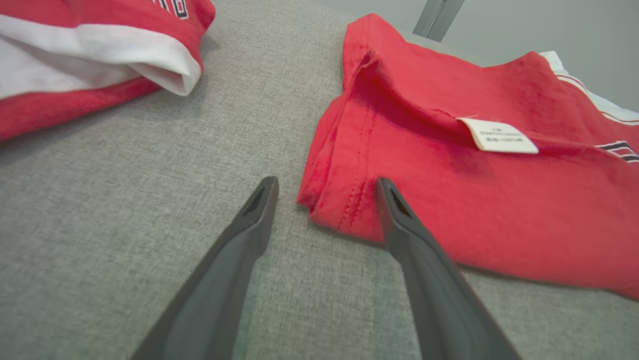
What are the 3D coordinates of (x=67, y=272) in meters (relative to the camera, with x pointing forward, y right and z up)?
(0.082, -0.091, -0.037)

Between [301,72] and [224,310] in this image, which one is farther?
[301,72]

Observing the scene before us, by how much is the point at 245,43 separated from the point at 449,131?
0.162 m

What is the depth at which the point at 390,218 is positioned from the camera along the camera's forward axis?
84 millimetres

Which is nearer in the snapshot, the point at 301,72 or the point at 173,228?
the point at 173,228

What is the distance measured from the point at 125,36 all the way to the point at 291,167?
0.304 ft

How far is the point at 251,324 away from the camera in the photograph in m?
0.084

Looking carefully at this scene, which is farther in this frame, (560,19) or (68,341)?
(560,19)

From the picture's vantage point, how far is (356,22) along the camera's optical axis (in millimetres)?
216

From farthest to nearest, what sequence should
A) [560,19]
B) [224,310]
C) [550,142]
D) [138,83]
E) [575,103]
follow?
[560,19], [575,103], [550,142], [138,83], [224,310]

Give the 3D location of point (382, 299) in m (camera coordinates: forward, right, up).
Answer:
(0.097, 0.025, -0.052)

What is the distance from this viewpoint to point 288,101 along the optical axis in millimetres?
155

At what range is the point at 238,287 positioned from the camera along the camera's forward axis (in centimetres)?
6.7

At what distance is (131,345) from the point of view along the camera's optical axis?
0.075 m

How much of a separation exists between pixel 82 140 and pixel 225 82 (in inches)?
3.18

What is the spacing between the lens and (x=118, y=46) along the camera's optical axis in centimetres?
10.1

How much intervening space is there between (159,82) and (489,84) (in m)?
0.261

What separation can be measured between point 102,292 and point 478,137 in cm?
16.4

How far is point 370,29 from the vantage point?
20.6 centimetres

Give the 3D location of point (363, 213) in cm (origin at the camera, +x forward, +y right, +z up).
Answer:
(10.4, 1.9, -1.9)

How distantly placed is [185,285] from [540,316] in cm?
14.5

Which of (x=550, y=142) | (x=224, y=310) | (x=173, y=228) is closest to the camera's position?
(x=224, y=310)

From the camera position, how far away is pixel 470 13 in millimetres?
530
